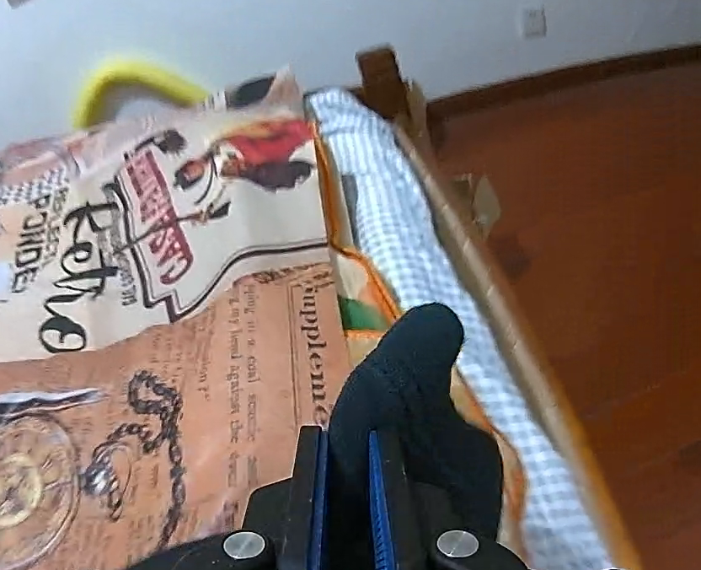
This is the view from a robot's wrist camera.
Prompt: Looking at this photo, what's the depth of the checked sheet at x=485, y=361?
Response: It's about 43.2 cm away.

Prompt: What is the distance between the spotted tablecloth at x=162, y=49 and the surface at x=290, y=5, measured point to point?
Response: This photo doesn't show any spotted tablecloth.

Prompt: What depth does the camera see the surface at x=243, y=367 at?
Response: Maybe 33.1 cm.

